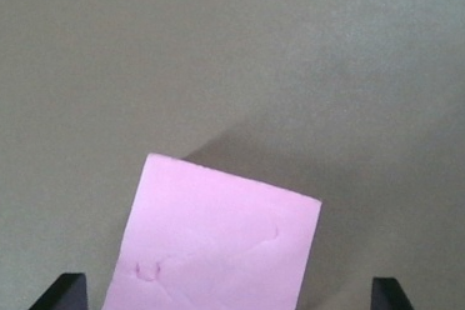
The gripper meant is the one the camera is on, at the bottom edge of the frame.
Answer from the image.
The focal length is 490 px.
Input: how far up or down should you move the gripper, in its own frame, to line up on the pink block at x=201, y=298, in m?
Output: up by 0.007
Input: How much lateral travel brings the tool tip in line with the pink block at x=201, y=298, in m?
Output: left by 0.008
